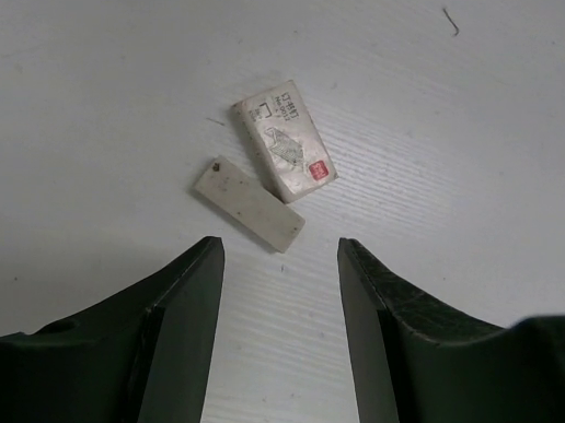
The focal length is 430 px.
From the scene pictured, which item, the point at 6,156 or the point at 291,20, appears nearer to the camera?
the point at 6,156

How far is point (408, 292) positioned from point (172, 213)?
0.143 meters

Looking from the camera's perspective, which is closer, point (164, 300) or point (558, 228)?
point (164, 300)

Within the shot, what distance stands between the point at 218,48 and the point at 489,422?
8.21 inches

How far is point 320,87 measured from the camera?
0.228 meters

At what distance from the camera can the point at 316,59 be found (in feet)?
0.747

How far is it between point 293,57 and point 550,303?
220 millimetres

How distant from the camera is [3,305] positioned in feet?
0.632

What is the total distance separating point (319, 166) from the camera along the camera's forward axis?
0.699 feet

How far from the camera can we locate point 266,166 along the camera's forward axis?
21.1 cm

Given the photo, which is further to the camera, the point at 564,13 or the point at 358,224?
the point at 564,13

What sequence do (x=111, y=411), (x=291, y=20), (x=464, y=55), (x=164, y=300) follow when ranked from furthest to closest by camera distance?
1. (x=464, y=55)
2. (x=291, y=20)
3. (x=164, y=300)
4. (x=111, y=411)

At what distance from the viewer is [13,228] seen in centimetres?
19.3

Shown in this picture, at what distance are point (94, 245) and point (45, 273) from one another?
0.95 inches

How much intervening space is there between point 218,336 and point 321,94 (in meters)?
0.136

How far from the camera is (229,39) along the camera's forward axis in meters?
0.216

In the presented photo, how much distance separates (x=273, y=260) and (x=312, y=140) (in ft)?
0.212

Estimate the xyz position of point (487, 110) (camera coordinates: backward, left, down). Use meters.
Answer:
(-0.254, -0.125, -0.061)

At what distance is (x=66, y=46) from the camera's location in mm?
198

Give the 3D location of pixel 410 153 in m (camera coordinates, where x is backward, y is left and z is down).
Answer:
(-0.242, -0.073, -0.033)

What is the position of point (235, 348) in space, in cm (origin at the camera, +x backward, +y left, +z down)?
(-21.8, 2.3, 6.9)

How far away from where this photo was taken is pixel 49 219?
197 mm

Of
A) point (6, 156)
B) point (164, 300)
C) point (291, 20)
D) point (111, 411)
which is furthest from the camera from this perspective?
point (291, 20)
